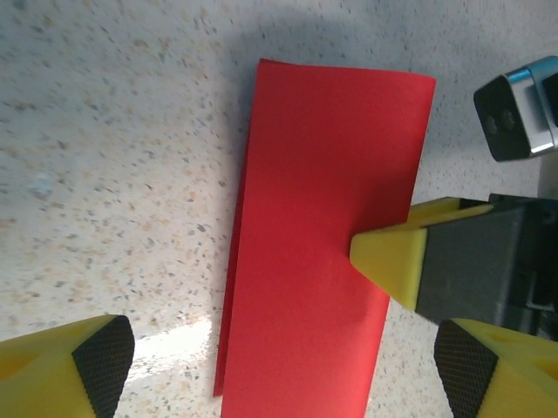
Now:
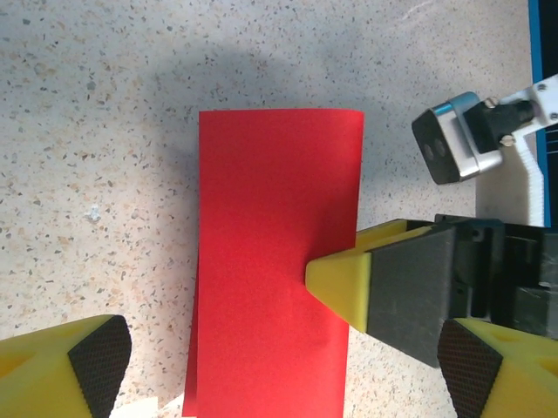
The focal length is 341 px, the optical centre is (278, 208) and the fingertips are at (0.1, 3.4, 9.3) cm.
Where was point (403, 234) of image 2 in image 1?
[461, 212]
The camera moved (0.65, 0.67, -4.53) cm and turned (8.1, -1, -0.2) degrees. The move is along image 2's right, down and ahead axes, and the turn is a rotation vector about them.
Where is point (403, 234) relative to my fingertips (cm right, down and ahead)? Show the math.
Same point in image 1: (461, 212)
Lens distortion: small
Corrected for the turn = (461, 212) rotated by (-8.1, 1, 0.2) degrees = (471, 262)
Shift in x = 471 - 403 = 68 px
Pixels from centre = 471 - 278 = 193 px
Depth = (focal length * move right - pixels from centre * move ahead) / shift = (341 * 0.65 - 193 * (-4.53)) / 68 = (221.65 - (-874.29)) / 68 = 1095.94 / 68 = 16.1 cm
Right of the camera = (x - centre x) * depth / focal length = (403 - 278) * 16.1 / 341 = 5.9 cm
Down from the camera = (y - centre y) * depth / focal length = (234 - 208) * 16.1 / 341 = 1.2 cm
Offset = (right, down, depth) - fingertips = (5.9, 1.2, 16.1) - (0.1, 3.4, 9.3) = (5.8, -2.2, 6.8) cm
Is that point where the fingertips would close? no
